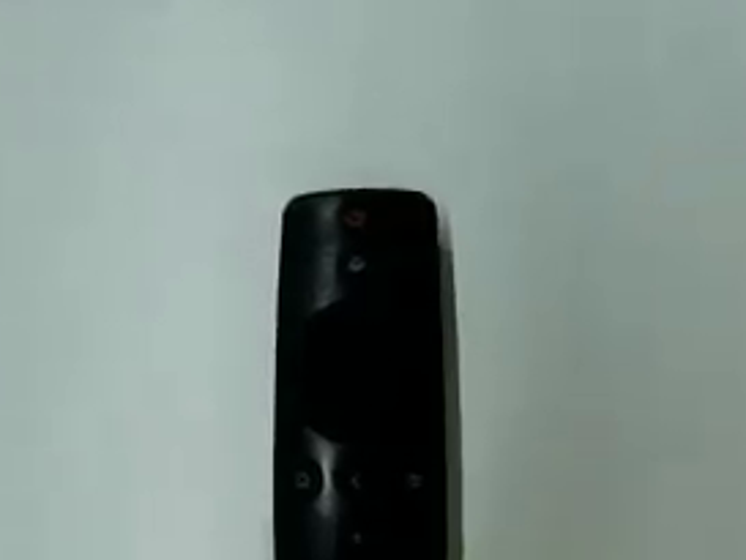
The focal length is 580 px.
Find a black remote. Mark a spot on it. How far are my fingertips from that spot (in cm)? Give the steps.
Where the fingertips would meet: pixel (363, 547), depth ≈ 12.4 cm
Black remote: pixel (359, 449), depth ≈ 11.2 cm
Forward = object depth − fingertip depth = 11.2 − 12.4 = -1.2 cm
Right of the fingertips ≈ 0.0 cm
Down from the fingertips ≈ -2.6 cm
Total distance = √(forward² + right² + down²) = √((-1.2)² + 0.0² + (-2.6)²) = 2.9 cm
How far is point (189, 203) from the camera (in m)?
0.151
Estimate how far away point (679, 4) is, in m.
0.168
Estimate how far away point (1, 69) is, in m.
0.171
